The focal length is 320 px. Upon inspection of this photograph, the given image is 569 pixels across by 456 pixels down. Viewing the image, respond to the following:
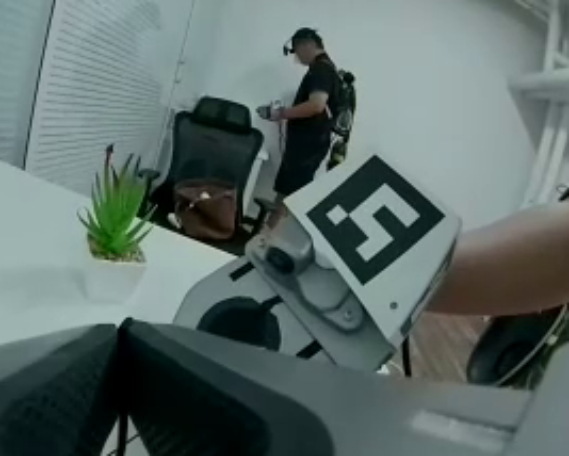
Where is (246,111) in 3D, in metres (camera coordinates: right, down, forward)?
(-0.185, -0.649, 1.782)

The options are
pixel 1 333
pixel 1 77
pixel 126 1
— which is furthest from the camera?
pixel 126 1

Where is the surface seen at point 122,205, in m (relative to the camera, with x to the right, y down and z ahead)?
(-0.116, -0.014, 0.217)

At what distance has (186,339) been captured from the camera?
9.9 cm

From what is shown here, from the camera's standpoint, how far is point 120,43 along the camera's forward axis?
30.84 inches

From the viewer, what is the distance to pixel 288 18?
2.54 m

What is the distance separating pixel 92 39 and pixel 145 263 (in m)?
0.73

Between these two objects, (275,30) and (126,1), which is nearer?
(126,1)

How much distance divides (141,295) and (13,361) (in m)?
0.24

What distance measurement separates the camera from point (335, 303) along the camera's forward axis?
0.604 ft

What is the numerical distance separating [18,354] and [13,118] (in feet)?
2.17

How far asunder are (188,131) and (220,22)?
1100mm

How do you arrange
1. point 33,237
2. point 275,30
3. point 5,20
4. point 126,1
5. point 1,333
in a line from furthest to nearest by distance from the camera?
point 275,30 > point 126,1 > point 5,20 > point 33,237 > point 1,333

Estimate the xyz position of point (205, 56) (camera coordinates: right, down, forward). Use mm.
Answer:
(-465, -1181, 2012)

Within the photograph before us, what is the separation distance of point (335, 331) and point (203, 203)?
45.70 inches

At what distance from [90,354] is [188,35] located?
1764mm

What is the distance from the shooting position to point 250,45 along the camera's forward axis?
2535 mm

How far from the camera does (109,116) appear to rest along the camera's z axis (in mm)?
889

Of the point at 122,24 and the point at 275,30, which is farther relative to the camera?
the point at 275,30

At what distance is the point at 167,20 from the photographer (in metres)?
1.10

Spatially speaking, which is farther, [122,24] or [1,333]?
[122,24]

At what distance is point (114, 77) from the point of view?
0.82 metres

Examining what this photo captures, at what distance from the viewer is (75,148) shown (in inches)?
29.22
